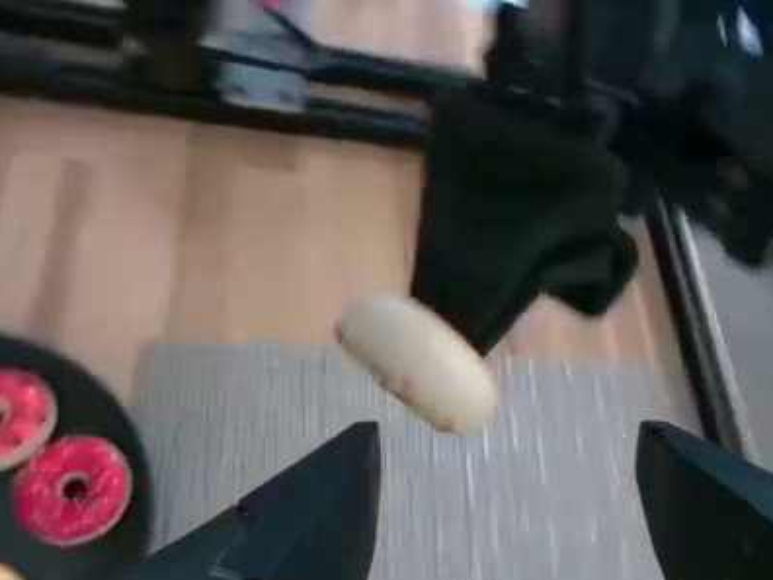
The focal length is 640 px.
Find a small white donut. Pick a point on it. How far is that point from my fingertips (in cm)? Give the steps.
Where the fingertips would meet: pixel (527, 461), depth ~ 10.9 cm
Small white donut: pixel (395, 334), depth ~ 16.0 cm
Ahead = object depth - fingertip depth = 16.0 - 10.9 = 5.1 cm
Right of the fingertips ~ -2.8 cm
Down from the fingertips ~ -2.3 cm
Total distance = sqrt(ahead**2 + right**2 + down**2) = sqrt(5.1**2 + (-2.8)**2 + (-2.3)**2) = 6.3 cm
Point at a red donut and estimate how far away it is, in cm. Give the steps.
Location: (73, 481)
Edges: (36, 453), (111, 528)
Span in pixels = sqrt((111 - 36)**2 + (528 - 453)**2) = 106 px
Physical span ~ 5.0 cm
Depth = focal length * physical span / span in pixels = 640 * 5.0 / 106 = 30.2 cm
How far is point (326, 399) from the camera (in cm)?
37.7
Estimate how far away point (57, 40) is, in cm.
40.4
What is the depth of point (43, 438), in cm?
30.7
